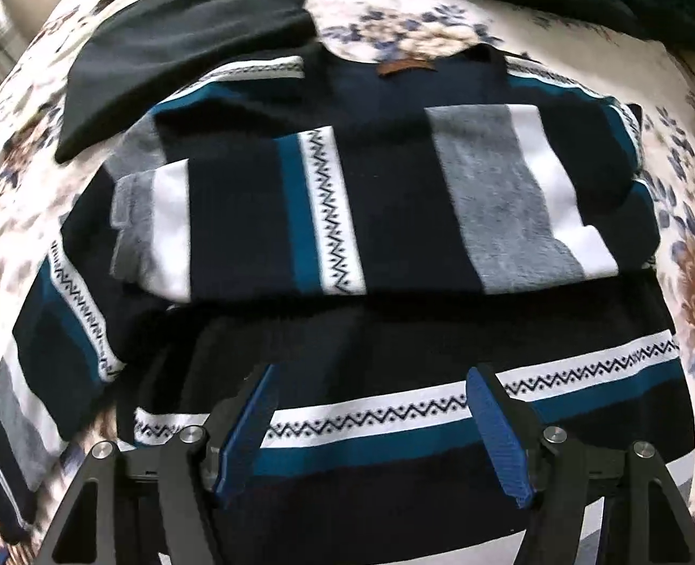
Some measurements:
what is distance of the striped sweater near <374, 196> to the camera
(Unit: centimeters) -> Approximately 22.2 cm.
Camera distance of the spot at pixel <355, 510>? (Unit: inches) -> The depth is 7.1 in.
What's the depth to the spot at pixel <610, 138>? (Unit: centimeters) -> Roughly 20.5 cm.
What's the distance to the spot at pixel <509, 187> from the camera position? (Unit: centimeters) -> Approximately 21.8 cm.
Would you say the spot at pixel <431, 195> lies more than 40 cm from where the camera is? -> no
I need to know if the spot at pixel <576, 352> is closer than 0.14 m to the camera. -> no
